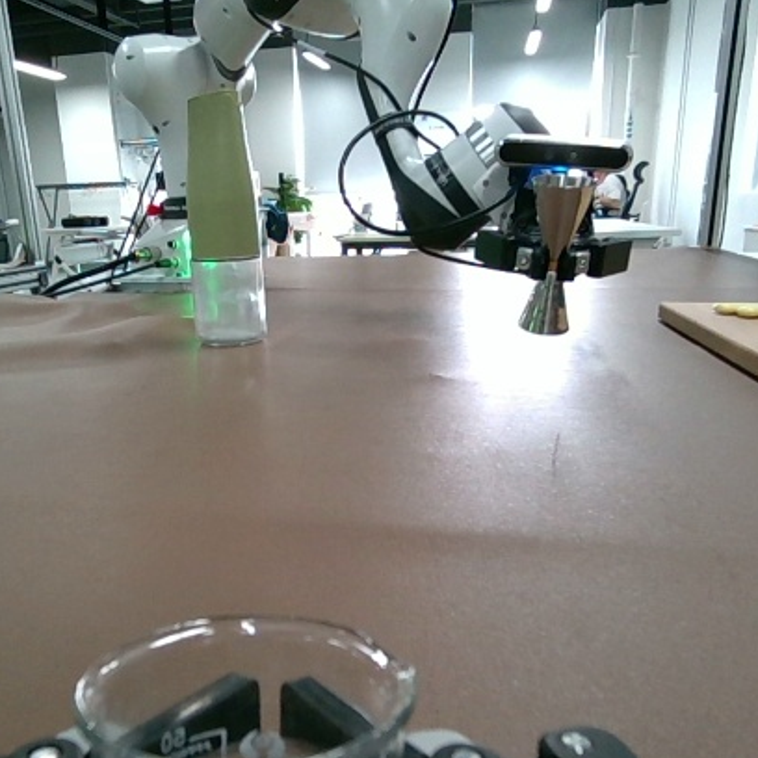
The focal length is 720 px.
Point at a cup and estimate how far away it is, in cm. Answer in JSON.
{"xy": [244, 734], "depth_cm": 13.2}
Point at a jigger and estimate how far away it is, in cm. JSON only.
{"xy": [563, 196], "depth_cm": 54.8}
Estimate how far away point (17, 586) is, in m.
0.262
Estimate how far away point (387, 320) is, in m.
0.834
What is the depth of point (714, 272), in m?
1.225
